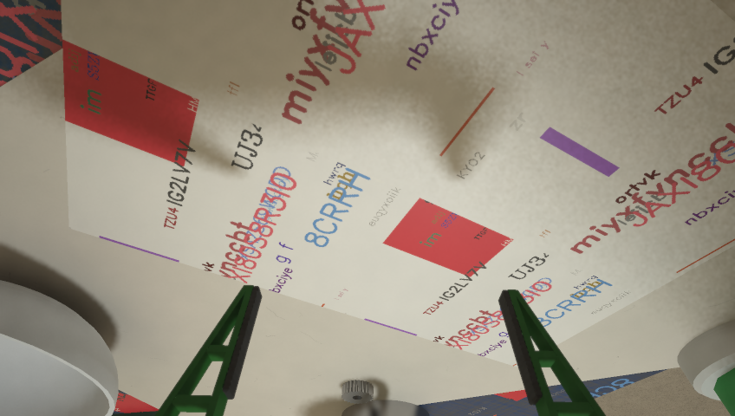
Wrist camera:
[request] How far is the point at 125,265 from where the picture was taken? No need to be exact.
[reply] The camera is 0.20m from the point at 125,265.
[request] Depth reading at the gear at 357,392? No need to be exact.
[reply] Roughly 0.28m.
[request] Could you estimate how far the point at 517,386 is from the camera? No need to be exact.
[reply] 0.29m or so.
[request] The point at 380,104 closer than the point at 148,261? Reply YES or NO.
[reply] YES.
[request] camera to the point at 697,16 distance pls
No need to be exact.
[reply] 0.11m from the camera.
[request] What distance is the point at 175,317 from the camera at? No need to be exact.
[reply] The camera is 0.23m from the point at 175,317.
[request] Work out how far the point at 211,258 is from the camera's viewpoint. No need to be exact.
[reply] Looks like 0.19m.
